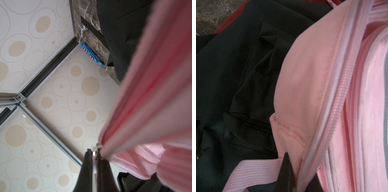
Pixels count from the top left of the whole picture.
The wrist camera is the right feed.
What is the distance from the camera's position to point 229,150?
168 mm

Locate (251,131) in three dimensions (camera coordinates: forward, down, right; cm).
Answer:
(16.4, 5.0, -6.0)

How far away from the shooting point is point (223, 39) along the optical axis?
0.523 ft

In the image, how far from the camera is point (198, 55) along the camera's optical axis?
0.490 feet

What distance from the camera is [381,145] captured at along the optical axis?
105 millimetres

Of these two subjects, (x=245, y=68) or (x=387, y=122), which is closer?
(x=387, y=122)

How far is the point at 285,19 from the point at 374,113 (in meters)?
0.185

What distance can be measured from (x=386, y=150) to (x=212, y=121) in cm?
22.2

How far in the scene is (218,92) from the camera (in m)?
0.161

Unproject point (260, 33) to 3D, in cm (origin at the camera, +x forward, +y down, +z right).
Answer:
(17.7, -9.5, -5.0)

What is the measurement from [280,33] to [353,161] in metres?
0.195

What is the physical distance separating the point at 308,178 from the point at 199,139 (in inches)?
6.70

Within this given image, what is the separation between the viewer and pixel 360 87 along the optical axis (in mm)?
76

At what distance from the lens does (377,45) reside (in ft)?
0.240

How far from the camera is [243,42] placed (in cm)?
17.0

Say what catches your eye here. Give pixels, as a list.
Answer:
- long zipper track (335, 106)
